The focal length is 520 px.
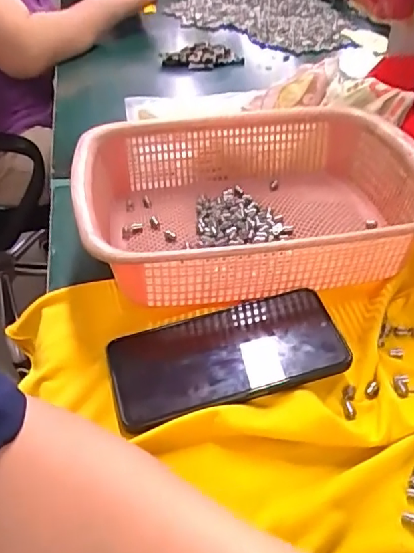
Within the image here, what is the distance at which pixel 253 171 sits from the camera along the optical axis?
0.561 m

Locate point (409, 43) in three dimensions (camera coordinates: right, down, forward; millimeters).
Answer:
(248, -283, 671)

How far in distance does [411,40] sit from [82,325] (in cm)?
54.1

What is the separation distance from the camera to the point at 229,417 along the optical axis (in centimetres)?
33.0

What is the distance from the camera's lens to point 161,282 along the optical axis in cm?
38.9

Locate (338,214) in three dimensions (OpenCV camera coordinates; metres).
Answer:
(0.129, -0.059, 0.524)

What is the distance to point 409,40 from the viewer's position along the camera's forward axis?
0.667 meters

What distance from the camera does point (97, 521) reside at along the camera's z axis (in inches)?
9.20

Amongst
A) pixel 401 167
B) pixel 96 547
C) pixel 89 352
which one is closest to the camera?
pixel 96 547

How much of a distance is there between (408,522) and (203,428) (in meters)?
0.133

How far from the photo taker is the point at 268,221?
51.2cm

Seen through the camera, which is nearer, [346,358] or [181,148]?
[346,358]

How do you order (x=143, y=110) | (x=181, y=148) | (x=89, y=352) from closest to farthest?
1. (x=89, y=352)
2. (x=181, y=148)
3. (x=143, y=110)

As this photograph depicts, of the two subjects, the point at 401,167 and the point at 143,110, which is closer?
the point at 401,167

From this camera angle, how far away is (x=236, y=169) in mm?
558

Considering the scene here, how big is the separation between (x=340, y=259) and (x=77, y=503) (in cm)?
25.7

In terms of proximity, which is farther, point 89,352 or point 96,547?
point 89,352

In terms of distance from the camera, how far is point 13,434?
0.249 metres

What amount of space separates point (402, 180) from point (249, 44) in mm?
589

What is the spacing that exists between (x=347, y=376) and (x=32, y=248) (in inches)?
56.78

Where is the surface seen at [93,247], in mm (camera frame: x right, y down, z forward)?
(-78, -20, 362)

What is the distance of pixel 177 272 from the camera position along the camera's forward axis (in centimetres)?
38.0

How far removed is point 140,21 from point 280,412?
2.847ft
